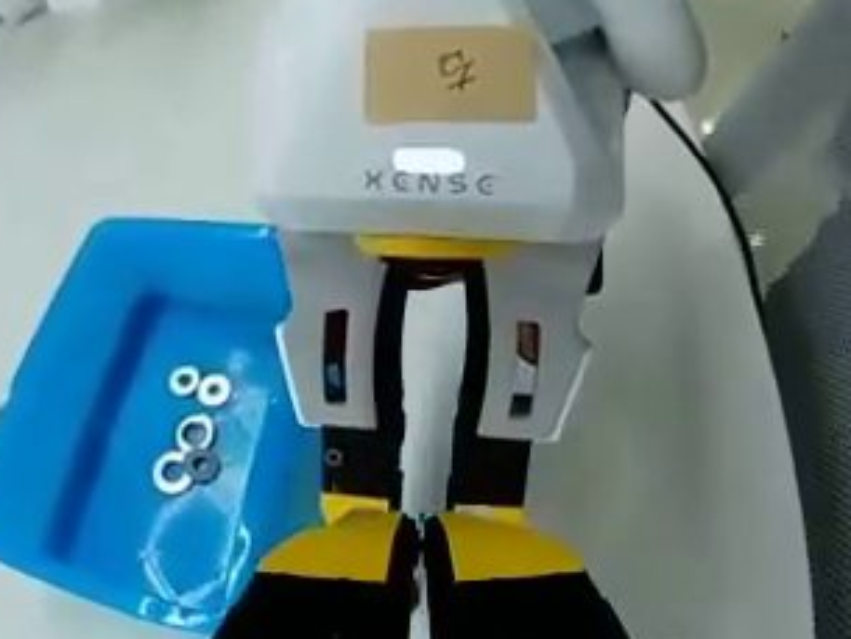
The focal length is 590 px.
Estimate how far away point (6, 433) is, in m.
0.185
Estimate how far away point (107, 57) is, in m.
0.487
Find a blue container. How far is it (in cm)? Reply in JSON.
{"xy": [65, 509], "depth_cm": 20.6}
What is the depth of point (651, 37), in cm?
8.3
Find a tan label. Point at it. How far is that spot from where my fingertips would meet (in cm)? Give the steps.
Where the fingertips would meet: at (433, 525), depth ~ 11.6 cm
Tan label: at (433, 76), depth ~ 8.4 cm
Ahead = object depth - fingertip depth = 8.4 - 11.6 = -3.2 cm
Right of the fingertips ~ -0.1 cm
Down from the fingertips ~ -8.4 cm
Total distance = sqrt(ahead**2 + right**2 + down**2) = sqrt((-3.2)**2 + (-0.1)**2 + (-8.4)**2) = 9.0 cm
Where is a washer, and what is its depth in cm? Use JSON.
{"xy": [196, 433], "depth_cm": 23.8}
